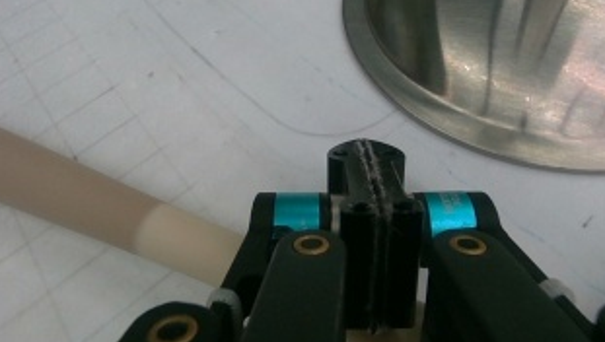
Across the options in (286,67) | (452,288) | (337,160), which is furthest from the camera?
(286,67)

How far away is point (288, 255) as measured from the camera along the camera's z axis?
67 mm

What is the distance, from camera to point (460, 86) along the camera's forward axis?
0.406 feet

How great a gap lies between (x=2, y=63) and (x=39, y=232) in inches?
3.48

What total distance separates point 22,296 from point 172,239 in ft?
0.16

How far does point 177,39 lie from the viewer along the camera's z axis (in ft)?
0.54

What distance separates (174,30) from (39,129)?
0.199ft

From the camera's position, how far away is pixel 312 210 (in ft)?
0.27

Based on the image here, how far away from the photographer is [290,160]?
0.13 metres

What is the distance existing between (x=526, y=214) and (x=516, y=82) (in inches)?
1.57

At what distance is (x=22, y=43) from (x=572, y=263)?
0.21m

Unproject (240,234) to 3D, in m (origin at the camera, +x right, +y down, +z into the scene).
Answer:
(-0.015, 0.015, 0.102)

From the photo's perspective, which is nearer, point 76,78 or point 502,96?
point 502,96

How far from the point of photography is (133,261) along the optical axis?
11.8 cm

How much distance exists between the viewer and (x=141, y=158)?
0.14 metres

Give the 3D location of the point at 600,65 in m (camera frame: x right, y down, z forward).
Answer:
(0.086, -0.031, 0.117)

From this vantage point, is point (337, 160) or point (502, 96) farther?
point (502, 96)

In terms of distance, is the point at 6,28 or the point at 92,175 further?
the point at 6,28

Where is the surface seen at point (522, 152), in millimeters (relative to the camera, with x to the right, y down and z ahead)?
(60, -5, 112)

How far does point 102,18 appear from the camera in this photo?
0.588ft

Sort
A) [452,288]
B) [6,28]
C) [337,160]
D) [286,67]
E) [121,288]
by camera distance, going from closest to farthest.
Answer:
[452,288]
[337,160]
[121,288]
[286,67]
[6,28]

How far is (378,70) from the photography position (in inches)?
5.36

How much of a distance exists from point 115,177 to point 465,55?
116 millimetres
